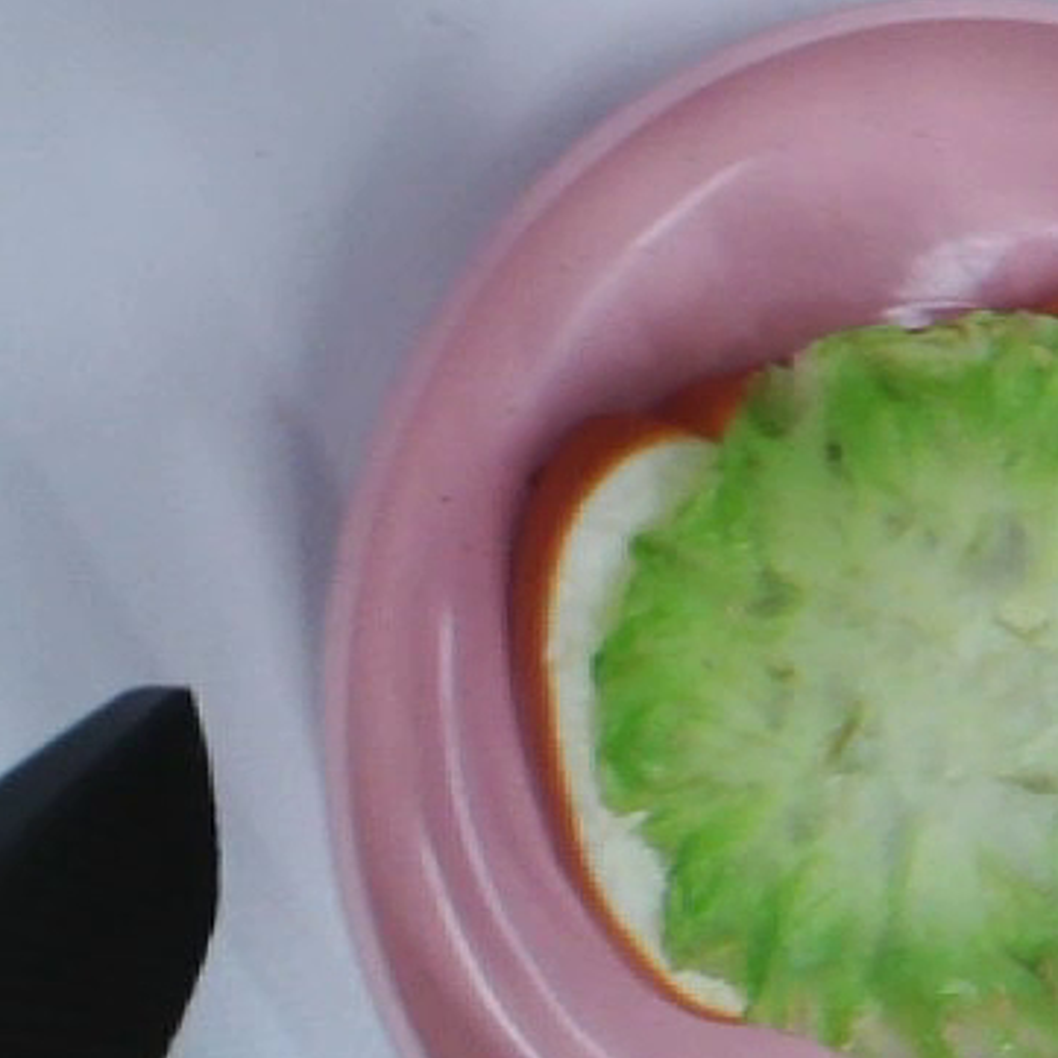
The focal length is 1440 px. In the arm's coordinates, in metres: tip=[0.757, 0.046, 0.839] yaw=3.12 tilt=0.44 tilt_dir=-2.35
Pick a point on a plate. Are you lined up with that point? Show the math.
Plate: at (971, 150)
Spot straight below the gripper: (472, 578)
Offset right in the picture ~ 0.083 m
Offset up in the picture ~ 0.068 m
Picture right, in the arm's axes = (cos(yaw), sin(yaw)) = (cos(3.12), sin(3.12)) = (-1.000, 0.022)
Picture up, in the arm's axes = (-sin(yaw), cos(yaw)) = (-0.022, -1.000)
Move = offset right * picture right + offset up * picture up = 0.083 * (-1.000, 0.022) + 0.068 * (-0.022, -1.000) = (-0.084, -0.066) m
New position = tip + move = (0.757, 0.046) + (-0.084, -0.066) = (0.673, -0.020) m
Length of the move = sqrt((-0.084)**2 + (-0.066)**2) = 0.107 m
Lined up (within 0.02 m)? 0.107 >= 0.02, so no
